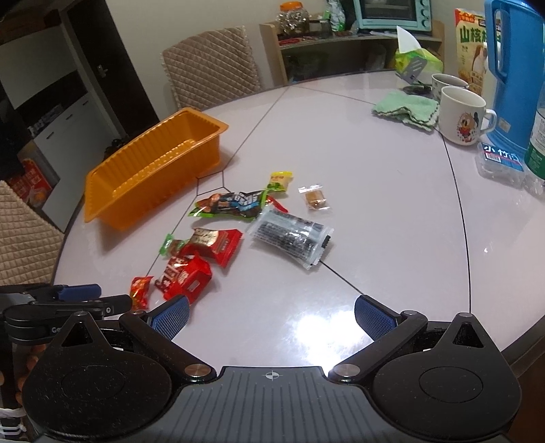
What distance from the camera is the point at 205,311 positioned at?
0.848ft

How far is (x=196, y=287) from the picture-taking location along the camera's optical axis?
258mm

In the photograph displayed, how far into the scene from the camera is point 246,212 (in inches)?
12.42

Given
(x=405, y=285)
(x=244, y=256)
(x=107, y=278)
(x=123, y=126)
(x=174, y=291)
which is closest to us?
(x=405, y=285)

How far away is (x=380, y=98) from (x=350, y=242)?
0.41 metres

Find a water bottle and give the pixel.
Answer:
(538,143)

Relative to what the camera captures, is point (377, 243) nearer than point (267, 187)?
Yes

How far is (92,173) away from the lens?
0.43 metres

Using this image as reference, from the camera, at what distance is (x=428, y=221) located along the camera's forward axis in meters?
0.26

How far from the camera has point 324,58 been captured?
3.909 feet

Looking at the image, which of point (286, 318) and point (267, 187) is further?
point (267, 187)

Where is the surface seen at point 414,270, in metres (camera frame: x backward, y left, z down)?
(-0.232, -0.147, 0.035)

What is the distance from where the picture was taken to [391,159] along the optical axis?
0.34m

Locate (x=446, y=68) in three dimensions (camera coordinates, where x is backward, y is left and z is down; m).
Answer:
(-0.896, -0.934, -0.893)

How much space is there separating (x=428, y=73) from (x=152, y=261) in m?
0.69

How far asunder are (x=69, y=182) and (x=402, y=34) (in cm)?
263.5

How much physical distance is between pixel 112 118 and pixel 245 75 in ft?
8.02

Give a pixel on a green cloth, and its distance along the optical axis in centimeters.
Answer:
(405, 109), 37.2 centimeters

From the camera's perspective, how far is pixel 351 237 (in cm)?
27.5

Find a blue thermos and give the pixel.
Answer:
(511, 75)
